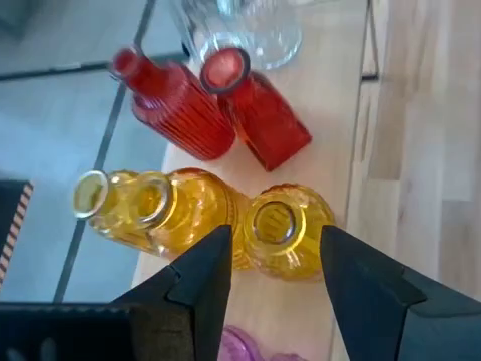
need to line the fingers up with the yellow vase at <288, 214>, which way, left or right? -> Right.
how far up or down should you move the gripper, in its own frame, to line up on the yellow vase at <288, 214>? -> Down 23 millimeters.
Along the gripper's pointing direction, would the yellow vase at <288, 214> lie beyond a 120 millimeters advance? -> No.
